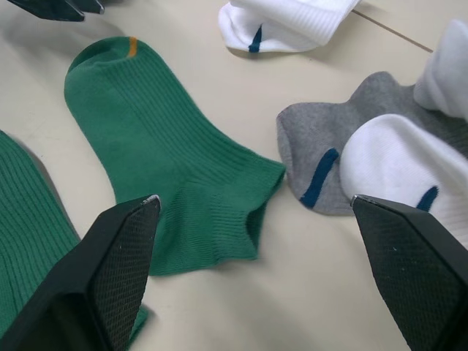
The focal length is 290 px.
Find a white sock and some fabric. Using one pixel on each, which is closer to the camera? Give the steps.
White sock: at (289, 25), depth ≈ 21.7 cm
Fabric: at (441, 89), depth ≈ 15.2 cm
Compare the depths: 15.2 < 21.7
Closer to the camera: fabric
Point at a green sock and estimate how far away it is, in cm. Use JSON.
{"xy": [156, 145], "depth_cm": 18.7}
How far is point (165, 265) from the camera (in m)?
0.154
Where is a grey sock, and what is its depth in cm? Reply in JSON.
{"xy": [314, 129], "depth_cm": 17.6}
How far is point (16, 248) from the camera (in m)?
0.159
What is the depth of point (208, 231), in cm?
15.8
